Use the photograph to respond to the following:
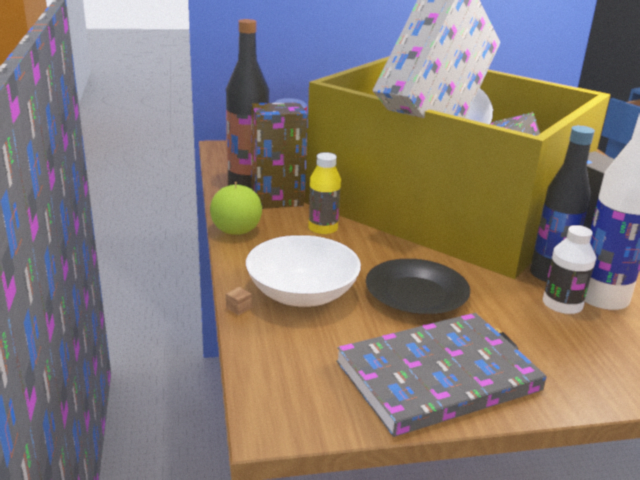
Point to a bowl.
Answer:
(303, 269)

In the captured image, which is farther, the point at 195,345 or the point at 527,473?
the point at 195,345

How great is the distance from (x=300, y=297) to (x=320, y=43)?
0.770 metres

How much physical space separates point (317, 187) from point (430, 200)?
0.590 ft

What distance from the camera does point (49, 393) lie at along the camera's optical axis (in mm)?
1021

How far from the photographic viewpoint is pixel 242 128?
4.030 ft

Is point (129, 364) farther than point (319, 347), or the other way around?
point (129, 364)

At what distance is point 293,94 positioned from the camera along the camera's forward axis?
1.555 meters

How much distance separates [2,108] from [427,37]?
1.927 feet

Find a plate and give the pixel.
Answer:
(418, 286)

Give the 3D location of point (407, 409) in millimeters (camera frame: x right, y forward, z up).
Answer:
(95, 769, -184)

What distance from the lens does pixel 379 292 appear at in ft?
3.258

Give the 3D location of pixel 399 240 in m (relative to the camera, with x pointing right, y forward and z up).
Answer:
(0.130, 1.158, -0.001)

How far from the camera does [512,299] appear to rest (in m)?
1.015

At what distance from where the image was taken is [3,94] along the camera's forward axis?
844 millimetres

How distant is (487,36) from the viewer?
3.734 ft

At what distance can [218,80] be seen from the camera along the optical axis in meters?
1.510

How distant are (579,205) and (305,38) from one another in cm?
74.4

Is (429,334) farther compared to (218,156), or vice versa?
(218,156)
